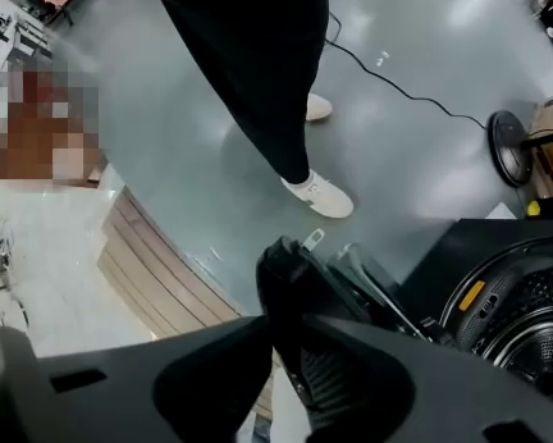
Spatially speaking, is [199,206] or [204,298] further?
[204,298]

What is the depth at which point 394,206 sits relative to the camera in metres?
0.677

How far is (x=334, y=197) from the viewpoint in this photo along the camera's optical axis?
24.97 inches

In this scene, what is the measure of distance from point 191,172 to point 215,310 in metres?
0.669

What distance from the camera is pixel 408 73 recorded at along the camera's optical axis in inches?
24.85

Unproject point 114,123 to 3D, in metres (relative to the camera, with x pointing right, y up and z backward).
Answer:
(-0.803, 0.481, -0.739)

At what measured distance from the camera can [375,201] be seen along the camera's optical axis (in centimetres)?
68.3

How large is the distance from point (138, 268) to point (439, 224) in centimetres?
148.6

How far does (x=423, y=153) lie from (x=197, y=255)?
1009 mm

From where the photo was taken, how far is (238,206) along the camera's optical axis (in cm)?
71.4

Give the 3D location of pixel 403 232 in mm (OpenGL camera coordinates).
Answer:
(502, -43, -678)

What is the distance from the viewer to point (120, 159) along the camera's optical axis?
0.745 metres

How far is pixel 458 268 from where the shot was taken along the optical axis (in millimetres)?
472

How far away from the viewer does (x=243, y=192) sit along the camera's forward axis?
0.710 metres

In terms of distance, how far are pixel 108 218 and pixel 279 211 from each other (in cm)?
101.6

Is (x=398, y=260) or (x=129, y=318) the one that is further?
(x=129, y=318)

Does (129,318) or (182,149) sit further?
(129,318)

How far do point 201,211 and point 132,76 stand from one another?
0.830 meters

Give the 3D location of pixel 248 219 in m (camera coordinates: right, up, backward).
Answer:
(-0.102, 0.007, -0.715)

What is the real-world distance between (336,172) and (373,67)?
0.519 metres

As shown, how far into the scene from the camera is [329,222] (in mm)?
698
